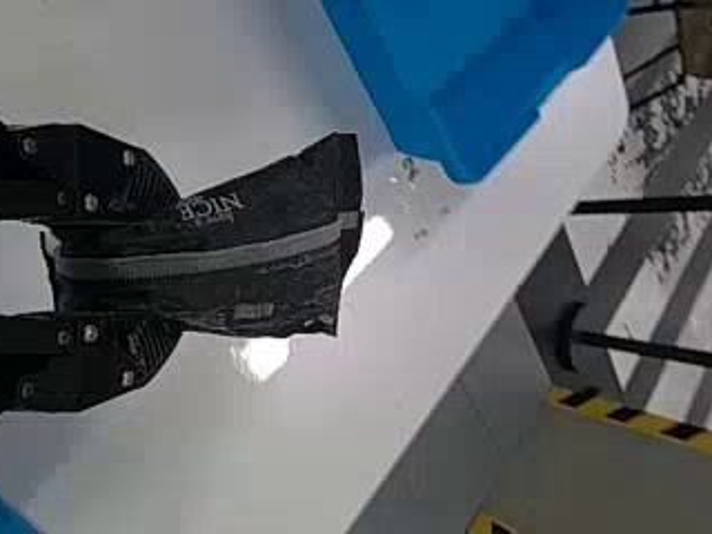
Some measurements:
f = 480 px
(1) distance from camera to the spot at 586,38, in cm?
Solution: 44.6 cm
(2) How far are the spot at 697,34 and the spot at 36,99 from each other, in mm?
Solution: 2176 mm
